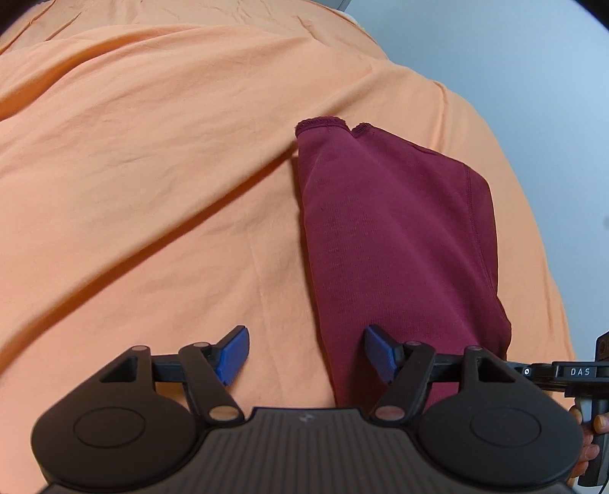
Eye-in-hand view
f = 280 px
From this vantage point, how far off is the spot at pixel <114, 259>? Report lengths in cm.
Roughly 14.2 cm from the viewpoint.
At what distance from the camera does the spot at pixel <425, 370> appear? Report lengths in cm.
About 7.8 cm.
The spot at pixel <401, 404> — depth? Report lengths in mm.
Roughly 64 mm from the viewpoint.
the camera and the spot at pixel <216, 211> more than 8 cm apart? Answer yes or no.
yes
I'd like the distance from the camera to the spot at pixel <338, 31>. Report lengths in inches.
I'd say 28.8 in.
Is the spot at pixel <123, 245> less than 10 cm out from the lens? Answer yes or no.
no
